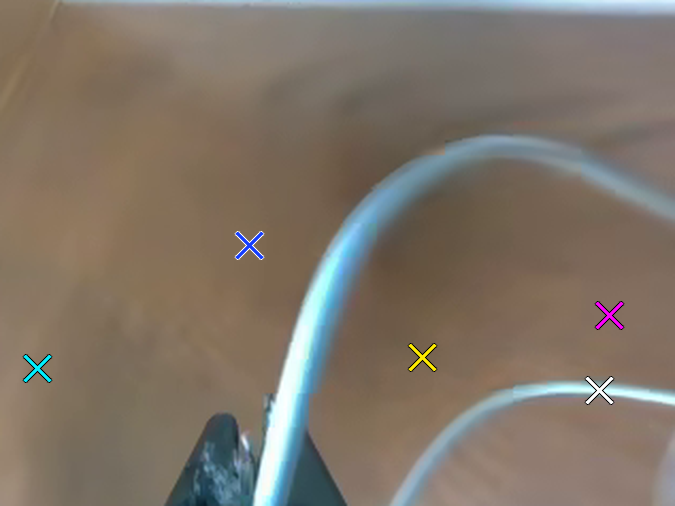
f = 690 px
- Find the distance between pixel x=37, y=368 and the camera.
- 67.7 centimeters
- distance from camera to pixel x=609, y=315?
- 41.2 centimeters
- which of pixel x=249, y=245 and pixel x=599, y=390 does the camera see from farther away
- pixel x=249, y=245
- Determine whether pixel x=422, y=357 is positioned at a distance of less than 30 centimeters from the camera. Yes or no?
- no
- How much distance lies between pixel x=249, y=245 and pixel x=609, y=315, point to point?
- 28.1 centimeters
